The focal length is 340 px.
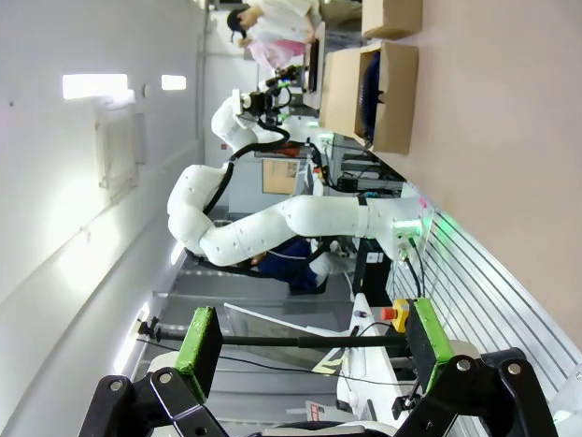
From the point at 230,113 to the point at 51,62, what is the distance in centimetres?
164.5

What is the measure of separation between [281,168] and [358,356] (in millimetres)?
2564

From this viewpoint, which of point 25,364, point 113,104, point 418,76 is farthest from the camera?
point 113,104

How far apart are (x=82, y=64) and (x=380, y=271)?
2.710 m

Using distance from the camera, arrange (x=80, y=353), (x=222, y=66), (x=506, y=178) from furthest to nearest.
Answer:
(x=222, y=66) > (x=80, y=353) > (x=506, y=178)

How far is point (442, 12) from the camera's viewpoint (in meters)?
0.515

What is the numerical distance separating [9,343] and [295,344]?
183.6cm

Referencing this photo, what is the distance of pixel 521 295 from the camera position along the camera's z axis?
1.615ft

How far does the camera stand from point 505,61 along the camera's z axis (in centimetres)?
36.1

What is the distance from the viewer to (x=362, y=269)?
2.388 meters

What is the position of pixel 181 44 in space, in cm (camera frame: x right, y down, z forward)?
(-145.4, -231.7, 398.2)

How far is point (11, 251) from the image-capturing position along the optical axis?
147.1 centimetres

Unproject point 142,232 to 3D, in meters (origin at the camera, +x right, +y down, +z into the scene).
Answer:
(-1.622, 0.149, 3.483)

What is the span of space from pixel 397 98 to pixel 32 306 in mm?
2197

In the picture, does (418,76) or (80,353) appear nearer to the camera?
(418,76)

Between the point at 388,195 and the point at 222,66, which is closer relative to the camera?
the point at 388,195

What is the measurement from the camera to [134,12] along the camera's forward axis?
265.0 cm

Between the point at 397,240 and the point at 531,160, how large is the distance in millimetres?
617

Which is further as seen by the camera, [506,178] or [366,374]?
[366,374]

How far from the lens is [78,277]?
7.032 ft

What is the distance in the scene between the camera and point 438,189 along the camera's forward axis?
0.582 m

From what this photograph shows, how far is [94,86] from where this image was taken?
88.59 inches

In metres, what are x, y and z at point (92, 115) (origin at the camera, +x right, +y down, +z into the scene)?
(-1.543, -0.802, 2.254)
